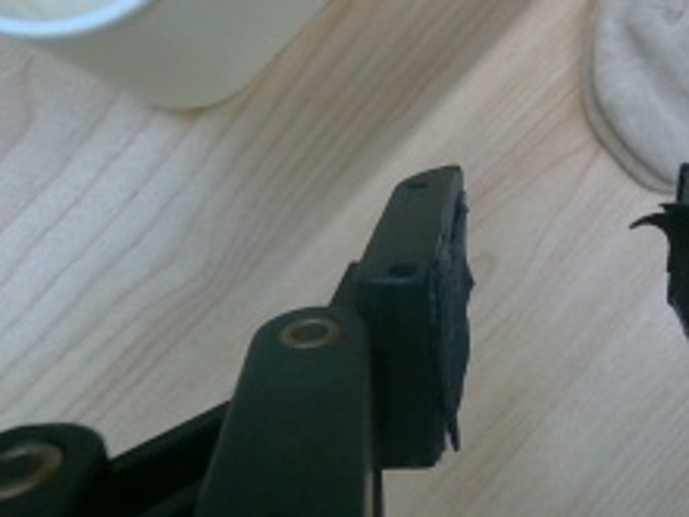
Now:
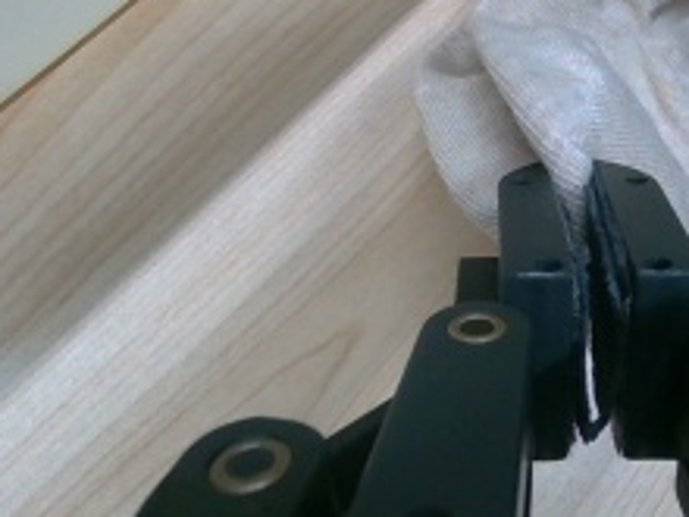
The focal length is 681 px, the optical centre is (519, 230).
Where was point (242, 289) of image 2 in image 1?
[516, 116]
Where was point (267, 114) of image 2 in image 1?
out of view
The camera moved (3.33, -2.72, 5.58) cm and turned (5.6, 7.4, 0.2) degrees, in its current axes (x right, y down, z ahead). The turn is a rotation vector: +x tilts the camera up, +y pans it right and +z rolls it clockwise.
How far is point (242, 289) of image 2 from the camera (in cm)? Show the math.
In image 1: (516, 116)
Lens distortion: small
Without the rotation = (516, 116) rotated by (-5.6, -7.4, -0.2) degrees = (428, 183)
Parallax in x = 428 - 242 = 186 px
Pixels from centre = 428 - 519 = -91 px
Depth = (focal length · move right - pixels from centre · move ahead) / parallax = (681 · 3.33 - (-91) · 5.58) / 186 = (2267.73 - (-507.78)) / 186 = 2775.51 / 186 = 14.9 cm
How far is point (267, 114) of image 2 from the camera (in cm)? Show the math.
In image 1: out of view, so can't triangulate
Estimated depth ≈ 15.8 cm
